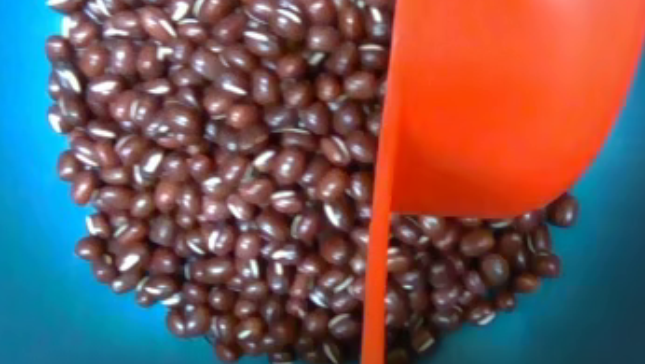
Distance of the surface at (310,71) from the lens?
=> 127 millimeters
The surface at (315,64) is how far from the surface at (200,228)?
=> 44 millimeters
Give the depth of the surface at (200,228) relative to the camera.
=> 137 millimeters
What depth would a depth sensor at the camera report for the surface at (485,79)?
=> 97 millimeters
depth from camera for the surface at (315,64)
=> 128 millimeters
What depth would a depth sensor at the camera report for the surface at (56,109)?
=> 144 millimeters
depth from camera for the surface at (474,122)
=> 98 millimeters
Quick check: how far is the surface at (110,25) from the surface at (56,109)?
=> 23 millimeters
